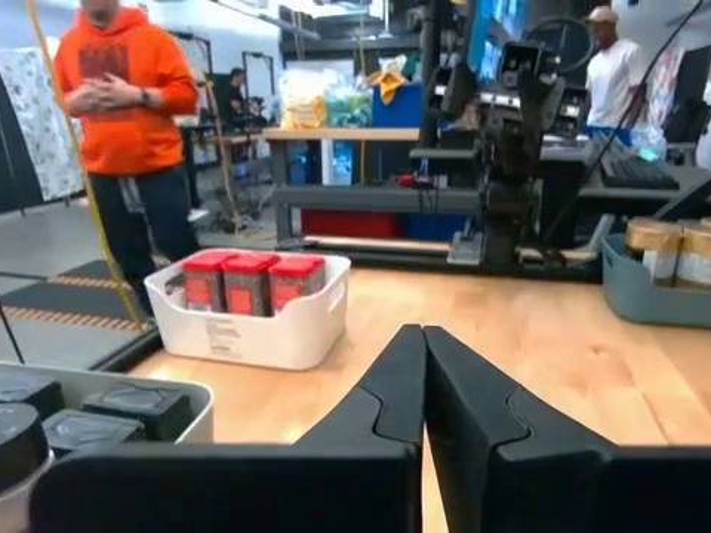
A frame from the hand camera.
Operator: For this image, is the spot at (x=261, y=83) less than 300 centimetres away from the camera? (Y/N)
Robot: N.
